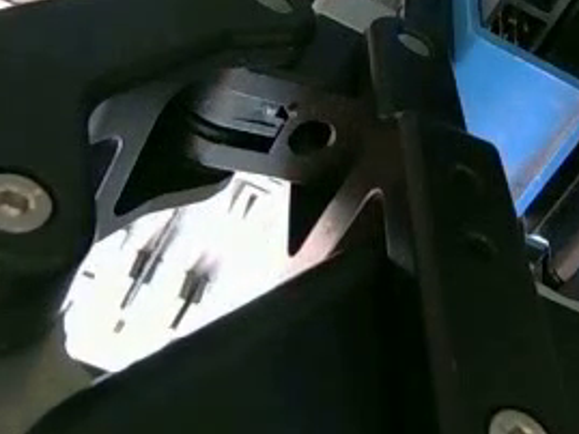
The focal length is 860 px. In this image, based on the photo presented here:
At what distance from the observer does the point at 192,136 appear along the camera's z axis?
0.11 meters

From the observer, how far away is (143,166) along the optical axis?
0.355 ft

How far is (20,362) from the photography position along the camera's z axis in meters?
0.08

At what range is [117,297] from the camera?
642 mm

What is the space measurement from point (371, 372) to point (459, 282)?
0.44 inches

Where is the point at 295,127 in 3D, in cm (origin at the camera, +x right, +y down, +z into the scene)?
(0.1, -1.2, 11.2)

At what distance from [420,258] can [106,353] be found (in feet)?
2.08

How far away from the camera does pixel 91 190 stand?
0.262ft

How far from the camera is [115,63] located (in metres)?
0.09

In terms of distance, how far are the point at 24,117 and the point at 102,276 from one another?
550 mm

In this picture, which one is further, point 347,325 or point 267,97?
point 267,97

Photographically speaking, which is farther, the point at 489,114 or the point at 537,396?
the point at 489,114

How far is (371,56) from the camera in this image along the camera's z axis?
11.1cm

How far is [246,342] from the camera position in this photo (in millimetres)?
75

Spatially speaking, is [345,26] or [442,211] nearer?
[442,211]

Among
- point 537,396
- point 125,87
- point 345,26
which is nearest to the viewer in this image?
point 537,396

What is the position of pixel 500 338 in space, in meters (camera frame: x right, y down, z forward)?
(0.018, 0.011, 0.075)

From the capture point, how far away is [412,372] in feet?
0.24

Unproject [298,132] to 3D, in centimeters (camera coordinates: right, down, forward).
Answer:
(0.1, -1.1, 11.3)

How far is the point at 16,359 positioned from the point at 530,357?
43 mm

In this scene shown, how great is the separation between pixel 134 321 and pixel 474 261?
601mm

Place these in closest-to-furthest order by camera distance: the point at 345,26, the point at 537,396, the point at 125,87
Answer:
the point at 537,396 < the point at 125,87 < the point at 345,26
